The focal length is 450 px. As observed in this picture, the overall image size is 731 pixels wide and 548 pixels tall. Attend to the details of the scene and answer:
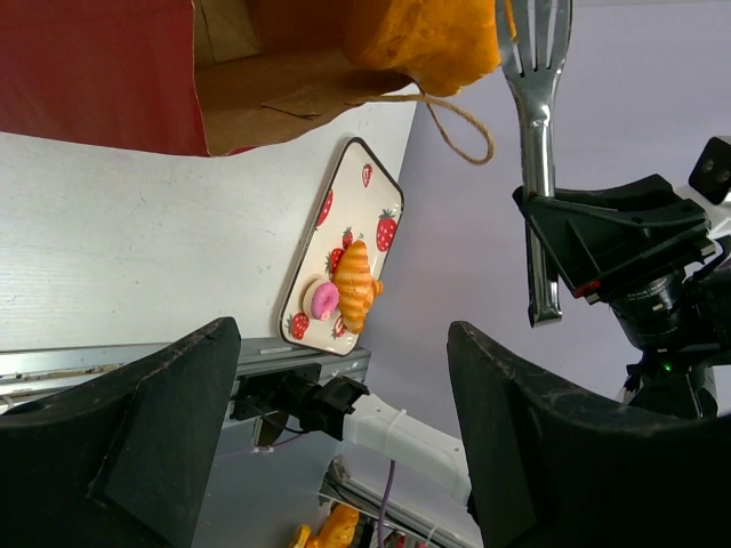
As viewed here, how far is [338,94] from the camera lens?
0.29 m

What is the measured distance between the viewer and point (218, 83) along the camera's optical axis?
0.37 meters

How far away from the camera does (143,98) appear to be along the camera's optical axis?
20.4cm

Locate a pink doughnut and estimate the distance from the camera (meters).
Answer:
(324,301), 0.740 meters

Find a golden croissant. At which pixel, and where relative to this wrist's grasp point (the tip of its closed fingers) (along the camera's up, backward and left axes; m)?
(356, 285), offset (0.003, -0.628, -0.005)

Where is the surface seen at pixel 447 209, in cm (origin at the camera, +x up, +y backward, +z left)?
(14.1, -91.9, -18.5)

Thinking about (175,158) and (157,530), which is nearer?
(157,530)

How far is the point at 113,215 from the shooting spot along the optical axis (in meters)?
0.44

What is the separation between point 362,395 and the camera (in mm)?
669

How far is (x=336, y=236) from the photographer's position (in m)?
0.77

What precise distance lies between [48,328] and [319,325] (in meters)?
0.44

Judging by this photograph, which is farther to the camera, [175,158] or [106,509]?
[175,158]

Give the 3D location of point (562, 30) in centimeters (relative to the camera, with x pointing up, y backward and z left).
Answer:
(14.3, -25.5, -11.8)

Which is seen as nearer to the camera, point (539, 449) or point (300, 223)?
point (539, 449)

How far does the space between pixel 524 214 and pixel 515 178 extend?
58.3 centimetres

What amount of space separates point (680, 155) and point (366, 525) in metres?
1.02

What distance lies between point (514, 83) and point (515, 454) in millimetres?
251

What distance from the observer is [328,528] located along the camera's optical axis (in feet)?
3.23

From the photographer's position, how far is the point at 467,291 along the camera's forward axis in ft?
2.92
